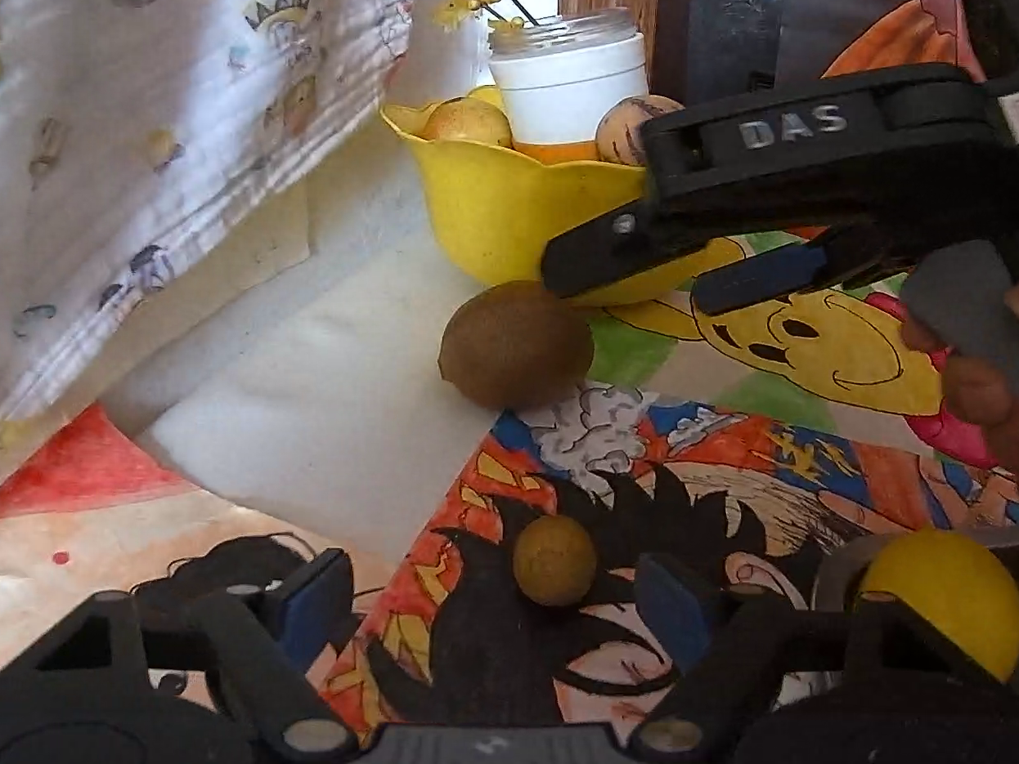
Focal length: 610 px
Assuming they are the same real size, which would fill more of this camera's frame, the small round tan fruit seen at (554,559) or the white jar? Return JSON.
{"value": "the small round tan fruit"}
If someone denied that the small round tan fruit seen at (554,559) is nearer the camera than the white jar, would they be wrong or right? Return JSON.
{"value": "wrong"}
Hit the white cloth seen at (163,31) from its left side, as seen in the image: would it move toward the picture's middle? Return JSON.
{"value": "yes"}
In the picture, is moving to the white cloth seen at (163,31) from the centre a move away from or towards the right edge? Return JSON.
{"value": "away from"}
